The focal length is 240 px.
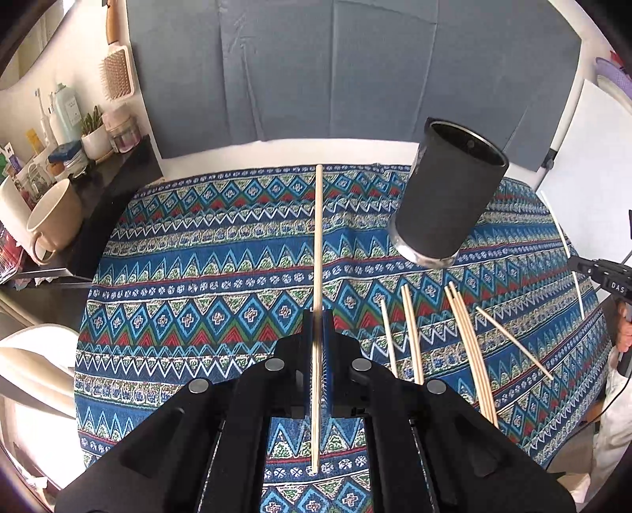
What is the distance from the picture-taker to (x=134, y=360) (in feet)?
0.665

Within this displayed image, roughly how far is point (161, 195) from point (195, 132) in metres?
0.170

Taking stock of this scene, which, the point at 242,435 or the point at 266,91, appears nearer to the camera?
the point at 242,435

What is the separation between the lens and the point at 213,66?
317 millimetres

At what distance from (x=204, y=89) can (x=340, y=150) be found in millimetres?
329

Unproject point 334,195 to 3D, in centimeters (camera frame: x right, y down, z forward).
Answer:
(3.1, -9.8, 37.5)

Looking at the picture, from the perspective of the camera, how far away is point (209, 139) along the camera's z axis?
0.446m

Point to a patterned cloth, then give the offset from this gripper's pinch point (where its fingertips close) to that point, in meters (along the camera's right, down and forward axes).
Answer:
(198, 276), offset (-0.145, -0.011, 0.147)

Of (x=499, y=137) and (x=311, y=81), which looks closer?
(x=311, y=81)

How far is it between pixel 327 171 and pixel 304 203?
0.088 m

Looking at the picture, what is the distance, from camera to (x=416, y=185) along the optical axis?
255 mm

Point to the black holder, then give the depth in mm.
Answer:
(446, 197), 228 mm

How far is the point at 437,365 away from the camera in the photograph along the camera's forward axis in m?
0.225

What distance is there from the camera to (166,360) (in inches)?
8.32

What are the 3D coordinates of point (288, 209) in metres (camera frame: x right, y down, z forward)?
(-0.039, -0.070, 0.352)

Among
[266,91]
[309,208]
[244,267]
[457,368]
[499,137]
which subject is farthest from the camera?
[499,137]

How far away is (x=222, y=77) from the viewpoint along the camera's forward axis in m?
0.343

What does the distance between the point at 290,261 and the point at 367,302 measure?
10.4cm

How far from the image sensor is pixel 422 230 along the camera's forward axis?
27.7 centimetres
